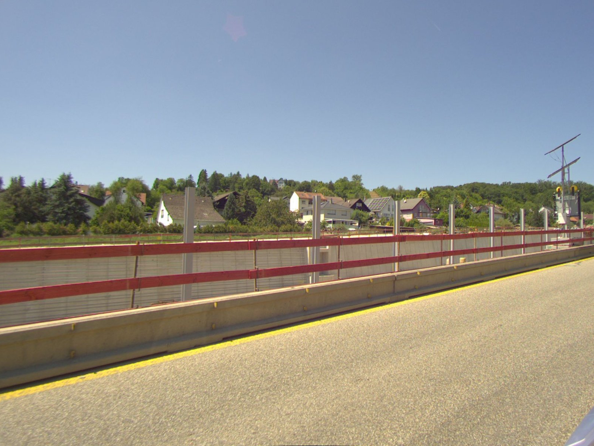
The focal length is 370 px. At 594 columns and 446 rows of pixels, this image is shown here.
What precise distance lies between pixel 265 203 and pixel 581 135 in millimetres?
59259

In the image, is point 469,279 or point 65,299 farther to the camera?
point 65,299

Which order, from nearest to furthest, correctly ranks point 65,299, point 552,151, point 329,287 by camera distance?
1. point 552,151
2. point 65,299
3. point 329,287

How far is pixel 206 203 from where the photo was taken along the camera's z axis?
75.0m

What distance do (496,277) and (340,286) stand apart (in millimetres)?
33062

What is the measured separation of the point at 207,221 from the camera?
67.6m

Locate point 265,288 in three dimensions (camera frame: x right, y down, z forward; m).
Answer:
(-3.13, 6.29, 37.00)

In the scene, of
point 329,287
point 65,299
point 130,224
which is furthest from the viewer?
point 130,224

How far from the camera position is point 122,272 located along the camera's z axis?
2973 centimetres

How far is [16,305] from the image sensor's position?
83.8ft

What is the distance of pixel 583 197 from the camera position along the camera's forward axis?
68.1 ft

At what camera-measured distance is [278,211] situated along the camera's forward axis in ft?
252

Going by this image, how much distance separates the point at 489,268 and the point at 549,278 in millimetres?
1630

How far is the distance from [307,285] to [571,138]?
26.9 m

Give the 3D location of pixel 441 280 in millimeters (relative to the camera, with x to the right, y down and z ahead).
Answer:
(3247, 1231, 8107)

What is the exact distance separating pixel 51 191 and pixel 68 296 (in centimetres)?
4416

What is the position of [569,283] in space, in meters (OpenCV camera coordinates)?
(6.53, 1.40, 8.55)

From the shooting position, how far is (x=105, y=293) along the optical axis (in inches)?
1131

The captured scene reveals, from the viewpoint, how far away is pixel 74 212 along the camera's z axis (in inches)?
2489

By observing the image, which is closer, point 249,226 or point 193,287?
point 193,287

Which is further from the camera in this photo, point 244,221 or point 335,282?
point 244,221

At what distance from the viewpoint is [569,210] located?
838 inches

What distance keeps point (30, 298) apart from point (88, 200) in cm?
5958
